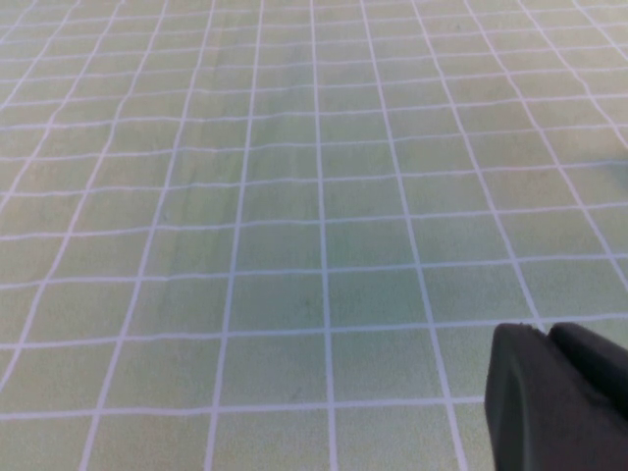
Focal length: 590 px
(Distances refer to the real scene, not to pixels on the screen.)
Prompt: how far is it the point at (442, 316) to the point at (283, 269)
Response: Roughly 9.3 centimetres in a straight line.

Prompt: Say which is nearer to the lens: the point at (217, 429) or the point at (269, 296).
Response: I'd say the point at (217, 429).

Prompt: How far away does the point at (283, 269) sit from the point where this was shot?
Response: Close to 34.2 centimetres.

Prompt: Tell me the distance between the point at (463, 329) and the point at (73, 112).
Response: Roughly 35.1 centimetres.

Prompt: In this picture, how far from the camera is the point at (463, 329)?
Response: Approximately 30.8 centimetres.

